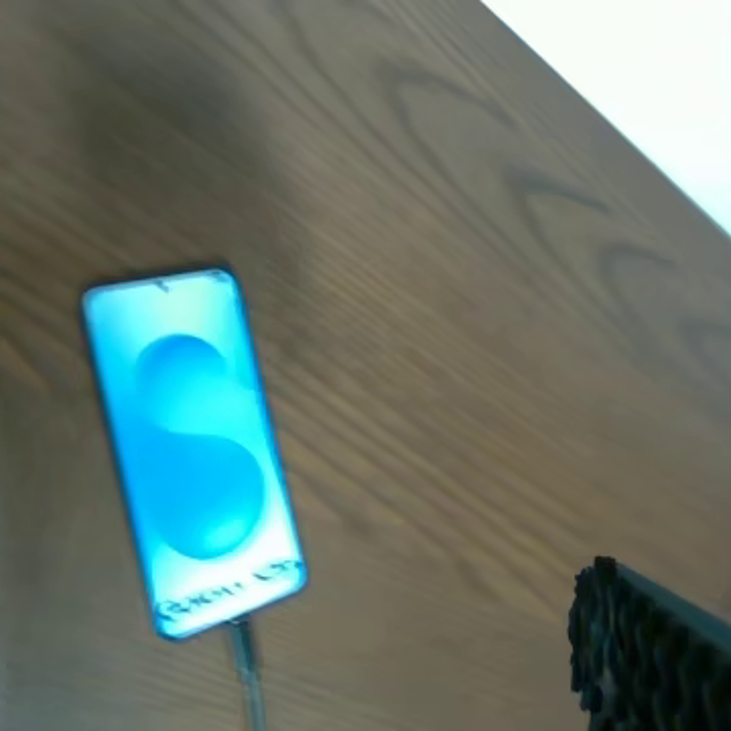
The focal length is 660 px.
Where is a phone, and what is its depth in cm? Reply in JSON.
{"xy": [218, 547], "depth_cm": 29.5}
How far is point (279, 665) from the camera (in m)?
0.31
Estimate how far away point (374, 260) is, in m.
0.37
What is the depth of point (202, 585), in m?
0.29
